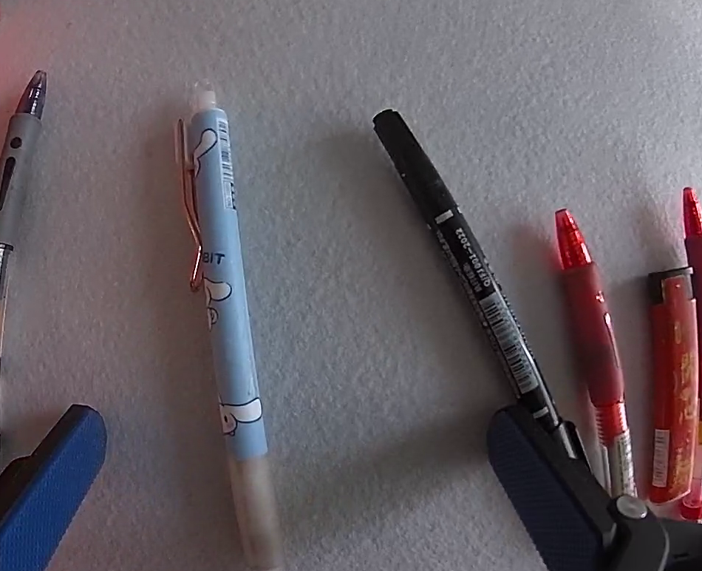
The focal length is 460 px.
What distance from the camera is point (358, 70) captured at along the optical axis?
129mm

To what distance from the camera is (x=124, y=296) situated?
0.118 meters

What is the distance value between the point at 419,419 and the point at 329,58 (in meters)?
0.109

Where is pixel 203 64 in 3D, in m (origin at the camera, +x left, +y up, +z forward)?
(0.045, 0.070, 0.127)

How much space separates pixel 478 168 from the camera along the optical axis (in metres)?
0.128

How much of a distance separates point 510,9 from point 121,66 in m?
0.137

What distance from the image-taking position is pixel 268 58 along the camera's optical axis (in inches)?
5.05

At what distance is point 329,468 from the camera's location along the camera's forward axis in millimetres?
116

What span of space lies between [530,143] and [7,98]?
18.2 centimetres

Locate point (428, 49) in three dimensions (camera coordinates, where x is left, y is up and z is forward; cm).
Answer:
(-2.7, 7.5, 13.1)

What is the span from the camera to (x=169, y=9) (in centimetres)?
12.9

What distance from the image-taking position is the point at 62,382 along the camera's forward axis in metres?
0.114

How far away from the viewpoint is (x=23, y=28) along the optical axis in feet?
0.402

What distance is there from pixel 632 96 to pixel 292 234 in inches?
5.39

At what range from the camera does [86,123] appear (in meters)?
0.122

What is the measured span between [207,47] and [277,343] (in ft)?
0.316

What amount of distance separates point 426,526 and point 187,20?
0.581 ft

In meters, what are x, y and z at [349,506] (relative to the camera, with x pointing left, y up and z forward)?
(-0.001, -0.061, 0.116)
